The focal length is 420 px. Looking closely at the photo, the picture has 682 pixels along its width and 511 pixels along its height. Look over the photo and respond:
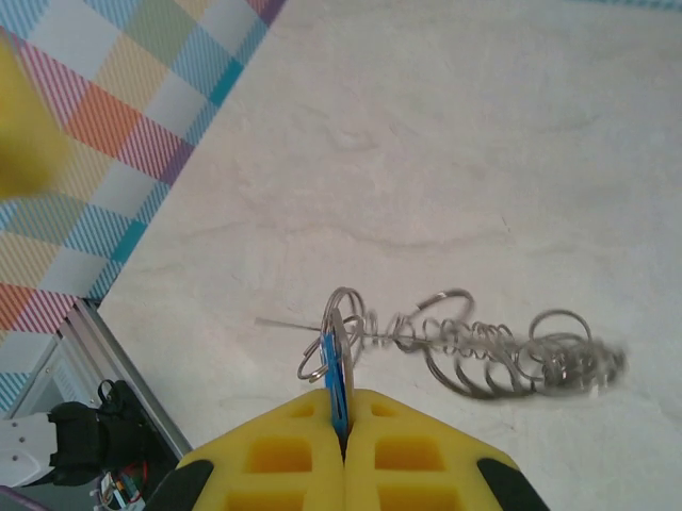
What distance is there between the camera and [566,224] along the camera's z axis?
403mm

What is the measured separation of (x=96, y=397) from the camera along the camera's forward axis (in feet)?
2.183

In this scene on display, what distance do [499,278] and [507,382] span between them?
101 mm

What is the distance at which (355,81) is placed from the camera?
1.907ft

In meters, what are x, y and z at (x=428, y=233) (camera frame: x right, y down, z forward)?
(0.104, -0.026, 0.469)

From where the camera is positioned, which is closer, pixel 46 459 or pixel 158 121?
pixel 46 459

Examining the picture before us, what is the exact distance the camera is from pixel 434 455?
69 millimetres

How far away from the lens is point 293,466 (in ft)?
0.239

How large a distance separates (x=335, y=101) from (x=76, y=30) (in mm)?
370

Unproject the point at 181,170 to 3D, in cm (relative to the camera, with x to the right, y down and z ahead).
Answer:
(-29.1, -16.3, 78.7)

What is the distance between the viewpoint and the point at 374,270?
489 mm

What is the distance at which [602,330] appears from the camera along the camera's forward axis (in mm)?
366

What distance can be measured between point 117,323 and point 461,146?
60.2 cm

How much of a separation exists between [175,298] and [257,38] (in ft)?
1.633

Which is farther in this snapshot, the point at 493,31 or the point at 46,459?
the point at 493,31

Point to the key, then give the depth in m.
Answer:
(335,366), 0.081 m

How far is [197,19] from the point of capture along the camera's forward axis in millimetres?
680

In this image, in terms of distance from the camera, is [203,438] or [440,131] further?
[203,438]
